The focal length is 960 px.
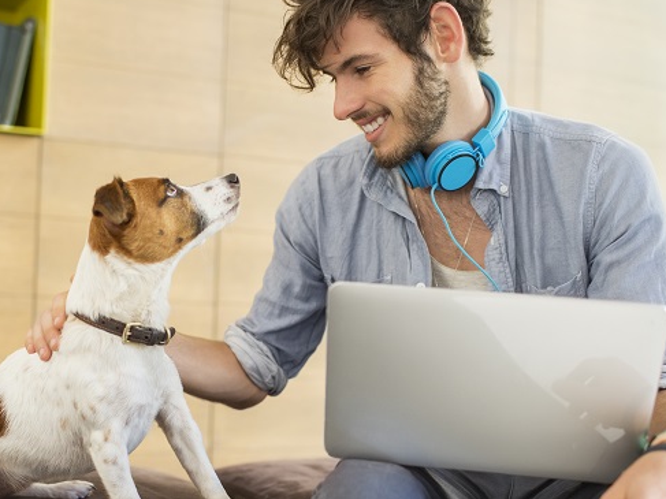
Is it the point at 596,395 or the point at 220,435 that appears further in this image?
the point at 220,435

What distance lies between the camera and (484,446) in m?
1.20

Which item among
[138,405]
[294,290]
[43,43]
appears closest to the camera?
[138,405]

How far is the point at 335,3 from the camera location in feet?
5.91

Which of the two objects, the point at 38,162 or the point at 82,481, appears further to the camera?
the point at 38,162

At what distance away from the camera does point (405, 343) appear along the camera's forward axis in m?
1.19

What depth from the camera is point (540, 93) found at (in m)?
4.50

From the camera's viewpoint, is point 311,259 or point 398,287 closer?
point 398,287

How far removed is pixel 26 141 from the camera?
3334mm

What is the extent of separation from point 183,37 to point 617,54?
7.51ft

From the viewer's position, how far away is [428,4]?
1.82 meters

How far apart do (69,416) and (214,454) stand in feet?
6.97

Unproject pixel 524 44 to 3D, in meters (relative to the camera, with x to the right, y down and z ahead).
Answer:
(0.88, -0.95, 4.48)

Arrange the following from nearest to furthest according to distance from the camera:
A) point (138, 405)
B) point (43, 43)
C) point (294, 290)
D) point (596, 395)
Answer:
point (596, 395), point (138, 405), point (294, 290), point (43, 43)

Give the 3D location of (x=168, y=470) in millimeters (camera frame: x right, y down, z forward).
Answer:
(-610, 823, 3534)

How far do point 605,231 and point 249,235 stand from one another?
2.26 m

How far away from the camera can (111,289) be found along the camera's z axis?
1.64 m

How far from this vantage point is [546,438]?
1.19m

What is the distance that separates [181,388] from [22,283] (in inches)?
72.6

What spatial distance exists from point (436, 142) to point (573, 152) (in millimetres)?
248

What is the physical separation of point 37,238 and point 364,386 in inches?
95.1

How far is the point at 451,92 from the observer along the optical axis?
183 centimetres

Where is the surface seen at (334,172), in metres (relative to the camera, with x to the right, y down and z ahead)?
(0.00, -0.15, 1.91)
